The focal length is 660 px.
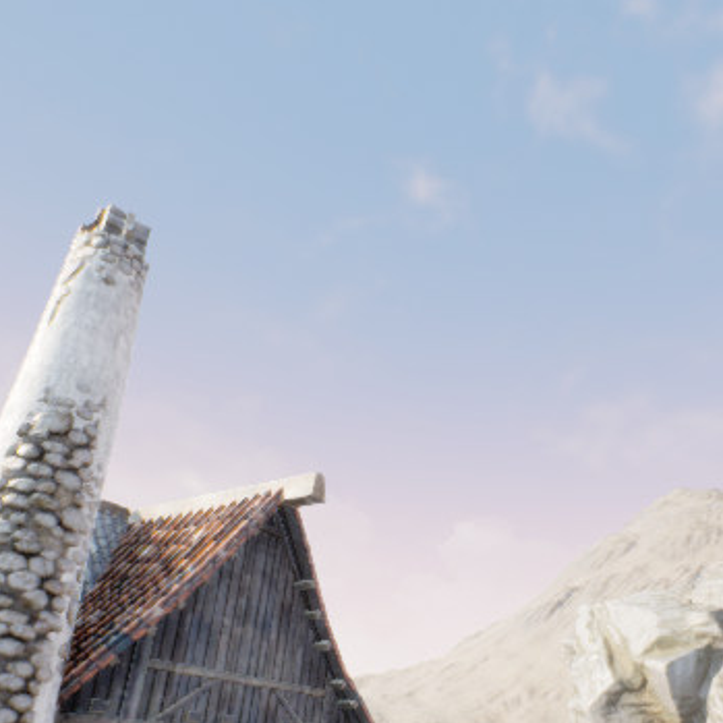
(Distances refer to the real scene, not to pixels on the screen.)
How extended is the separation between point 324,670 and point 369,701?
6590cm

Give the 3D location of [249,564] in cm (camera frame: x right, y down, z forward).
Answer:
(-132, 247, 777)

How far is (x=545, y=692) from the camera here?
5745cm

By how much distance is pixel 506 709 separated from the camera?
182 feet

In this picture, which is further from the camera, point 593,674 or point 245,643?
point 593,674

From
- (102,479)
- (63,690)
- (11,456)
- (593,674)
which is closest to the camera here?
(63,690)

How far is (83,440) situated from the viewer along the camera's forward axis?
20.3 feet

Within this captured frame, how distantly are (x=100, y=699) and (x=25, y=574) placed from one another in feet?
4.96

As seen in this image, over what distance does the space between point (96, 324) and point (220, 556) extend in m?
2.63

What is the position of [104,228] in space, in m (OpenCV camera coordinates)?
(-2.60, -1.26, 7.48)

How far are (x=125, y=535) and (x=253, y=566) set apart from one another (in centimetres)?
249

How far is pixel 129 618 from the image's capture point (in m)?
6.33

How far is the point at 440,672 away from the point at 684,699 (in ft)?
161

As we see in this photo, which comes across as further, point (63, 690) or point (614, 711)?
point (614, 711)

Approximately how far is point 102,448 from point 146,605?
1628mm

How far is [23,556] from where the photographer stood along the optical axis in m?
5.43

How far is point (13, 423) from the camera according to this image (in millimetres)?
6084

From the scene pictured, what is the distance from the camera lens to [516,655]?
69374 millimetres

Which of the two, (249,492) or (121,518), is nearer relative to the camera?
(249,492)

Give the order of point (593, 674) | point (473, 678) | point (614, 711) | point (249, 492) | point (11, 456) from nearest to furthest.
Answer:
point (11, 456)
point (249, 492)
point (614, 711)
point (593, 674)
point (473, 678)

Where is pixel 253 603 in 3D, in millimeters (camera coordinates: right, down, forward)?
(-1270, 2913, 7637)

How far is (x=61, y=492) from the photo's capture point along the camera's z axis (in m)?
5.84

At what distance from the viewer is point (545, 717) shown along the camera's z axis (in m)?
52.6
